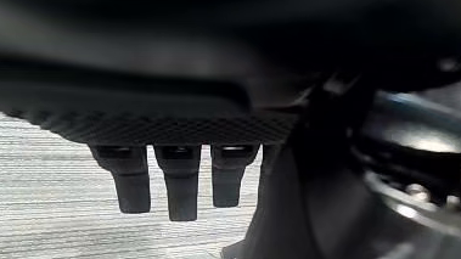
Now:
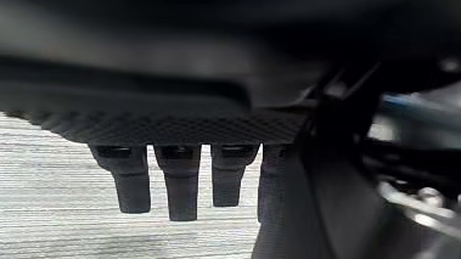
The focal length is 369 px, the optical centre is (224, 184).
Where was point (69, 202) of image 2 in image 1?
[25, 195]
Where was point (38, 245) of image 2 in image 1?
out of view
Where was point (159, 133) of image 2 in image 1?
on the gripper
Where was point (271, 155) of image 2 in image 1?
on the gripper
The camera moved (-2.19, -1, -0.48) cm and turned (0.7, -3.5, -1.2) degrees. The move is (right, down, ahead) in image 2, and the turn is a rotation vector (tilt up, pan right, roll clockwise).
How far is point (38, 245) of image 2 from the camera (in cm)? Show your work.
Same point in image 1: out of view, so can't triangulate
Depth ~ 51.8 cm
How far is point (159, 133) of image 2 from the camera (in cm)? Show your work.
Same point in image 1: it moves with the camera, so can't triangulate
Depth ~ 8.4 cm
